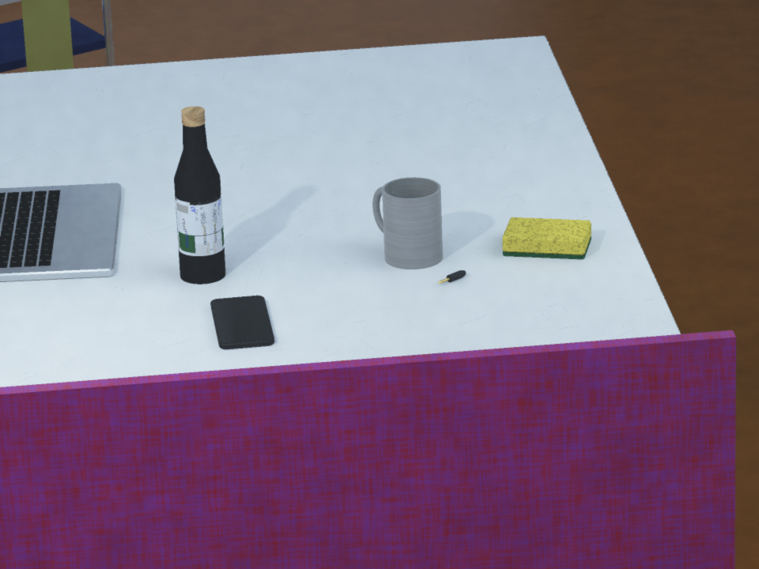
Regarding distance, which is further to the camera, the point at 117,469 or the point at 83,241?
the point at 83,241

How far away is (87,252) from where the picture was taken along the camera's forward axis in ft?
15.24

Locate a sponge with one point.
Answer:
(546, 238)

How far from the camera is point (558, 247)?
4.59m

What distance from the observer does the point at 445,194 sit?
482.0 cm

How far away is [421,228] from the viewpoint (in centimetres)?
456.2

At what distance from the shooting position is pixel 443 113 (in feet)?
16.75

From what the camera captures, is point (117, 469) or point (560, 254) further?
point (560, 254)

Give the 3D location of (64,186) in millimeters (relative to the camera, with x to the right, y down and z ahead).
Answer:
(-437, -137, 4865)

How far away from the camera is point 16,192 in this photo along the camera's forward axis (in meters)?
4.85

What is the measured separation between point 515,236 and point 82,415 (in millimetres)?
817

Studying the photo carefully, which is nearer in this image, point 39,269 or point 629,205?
point 39,269

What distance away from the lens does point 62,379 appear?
4.31m

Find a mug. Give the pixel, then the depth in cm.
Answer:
(410, 222), 455.7 cm

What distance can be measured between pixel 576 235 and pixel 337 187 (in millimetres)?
413

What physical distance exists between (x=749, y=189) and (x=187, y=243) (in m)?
2.61

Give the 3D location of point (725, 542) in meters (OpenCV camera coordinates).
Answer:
(0.411, 0.306, 4.162)

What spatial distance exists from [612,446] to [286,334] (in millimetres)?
516

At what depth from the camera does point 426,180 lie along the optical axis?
460.6 cm
